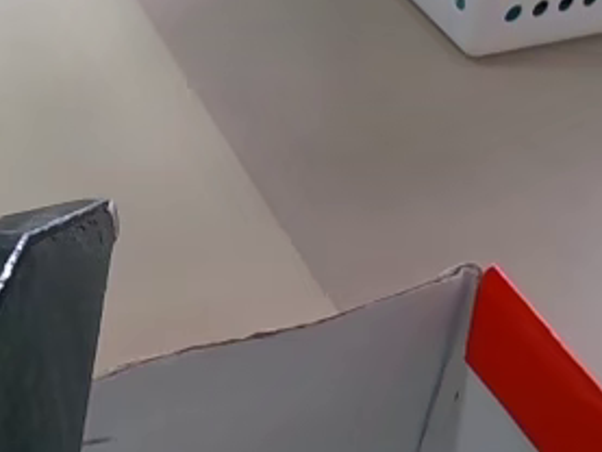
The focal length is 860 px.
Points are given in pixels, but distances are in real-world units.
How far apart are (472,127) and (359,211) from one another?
68mm

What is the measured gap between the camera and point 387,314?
165 mm

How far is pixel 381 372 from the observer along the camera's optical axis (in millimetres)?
176

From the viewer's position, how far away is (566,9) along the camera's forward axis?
369mm

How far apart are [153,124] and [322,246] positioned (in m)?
0.085

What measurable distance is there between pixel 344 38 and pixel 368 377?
0.739 feet

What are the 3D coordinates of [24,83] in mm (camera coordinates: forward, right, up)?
(329, -106, 55)

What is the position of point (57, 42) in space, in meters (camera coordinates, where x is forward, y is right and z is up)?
(0.352, -0.100, 0.076)

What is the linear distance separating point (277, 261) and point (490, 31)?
152mm

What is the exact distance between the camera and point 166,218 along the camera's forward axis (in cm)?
28.4

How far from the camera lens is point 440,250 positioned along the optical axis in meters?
0.283

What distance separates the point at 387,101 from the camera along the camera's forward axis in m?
0.339

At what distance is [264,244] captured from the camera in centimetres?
27.9

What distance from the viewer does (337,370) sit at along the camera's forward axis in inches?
6.65

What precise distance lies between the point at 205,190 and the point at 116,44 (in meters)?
0.096

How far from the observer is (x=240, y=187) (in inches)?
11.74

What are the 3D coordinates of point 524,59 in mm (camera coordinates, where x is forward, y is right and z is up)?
(369, 97, 72)

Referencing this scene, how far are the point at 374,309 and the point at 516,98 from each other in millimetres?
210
